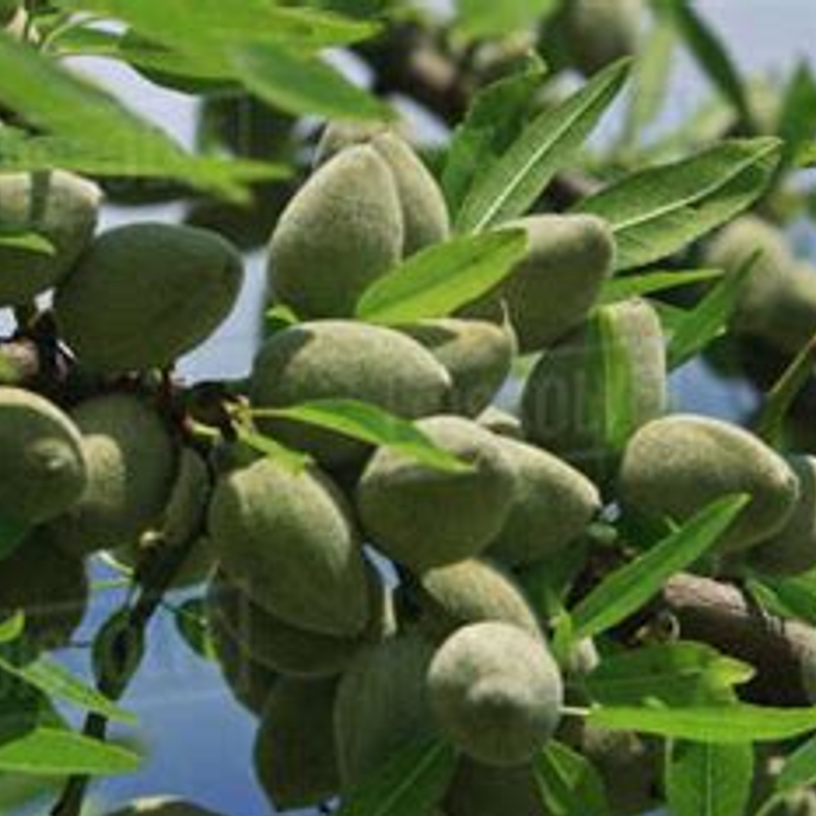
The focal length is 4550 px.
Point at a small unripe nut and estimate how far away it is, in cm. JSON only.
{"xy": [344, 379], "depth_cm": 76.9}
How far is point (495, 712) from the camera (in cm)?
74.2
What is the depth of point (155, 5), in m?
0.70
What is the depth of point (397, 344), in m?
0.77
